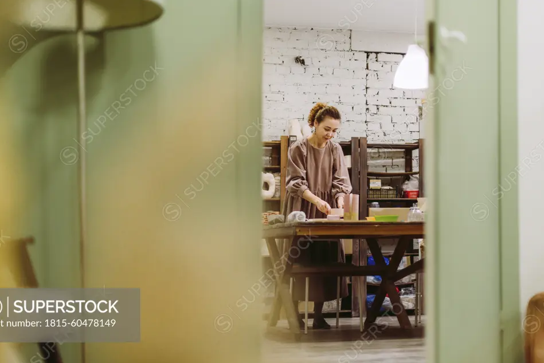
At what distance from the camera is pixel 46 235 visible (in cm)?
173

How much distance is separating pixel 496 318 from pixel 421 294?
236cm

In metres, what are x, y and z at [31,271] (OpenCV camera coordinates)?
(-0.77, 0.29, 1.73)

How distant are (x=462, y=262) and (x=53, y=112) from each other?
1.53 metres

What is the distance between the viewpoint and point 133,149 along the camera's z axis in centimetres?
179

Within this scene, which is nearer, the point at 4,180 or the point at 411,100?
the point at 4,180

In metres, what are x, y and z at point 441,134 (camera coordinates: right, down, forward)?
(0.63, -0.18, 2.03)

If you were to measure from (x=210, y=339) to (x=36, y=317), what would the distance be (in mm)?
560

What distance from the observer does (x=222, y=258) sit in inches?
70.7

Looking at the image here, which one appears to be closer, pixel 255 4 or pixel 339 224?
pixel 255 4

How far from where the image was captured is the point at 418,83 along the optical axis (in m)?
3.83

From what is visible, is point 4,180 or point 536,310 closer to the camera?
point 4,180

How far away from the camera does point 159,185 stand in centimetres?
179

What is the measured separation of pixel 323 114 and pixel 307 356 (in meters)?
1.75

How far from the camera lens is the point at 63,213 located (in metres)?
1.74

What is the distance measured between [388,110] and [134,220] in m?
4.51

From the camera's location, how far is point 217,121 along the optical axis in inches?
71.2

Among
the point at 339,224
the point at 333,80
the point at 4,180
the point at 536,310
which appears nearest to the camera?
the point at 4,180

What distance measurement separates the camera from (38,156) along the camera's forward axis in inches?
68.3

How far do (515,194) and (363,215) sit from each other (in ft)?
11.1

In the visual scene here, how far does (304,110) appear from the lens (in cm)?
567

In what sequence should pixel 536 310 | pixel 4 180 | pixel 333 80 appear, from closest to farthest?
pixel 4 180 < pixel 536 310 < pixel 333 80

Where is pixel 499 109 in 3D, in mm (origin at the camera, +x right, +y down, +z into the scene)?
(866, -277, 2091)
